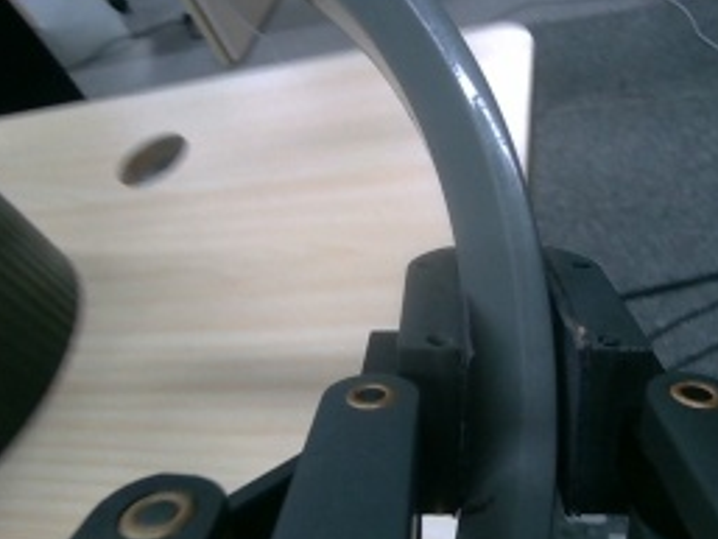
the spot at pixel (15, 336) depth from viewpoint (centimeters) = 30.3
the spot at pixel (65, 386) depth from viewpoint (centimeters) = 31.6
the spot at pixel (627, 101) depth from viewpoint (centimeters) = 119.3
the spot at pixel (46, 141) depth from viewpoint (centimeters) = 49.5
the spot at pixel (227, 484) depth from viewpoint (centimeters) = 24.8
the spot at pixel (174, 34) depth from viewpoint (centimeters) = 218.2
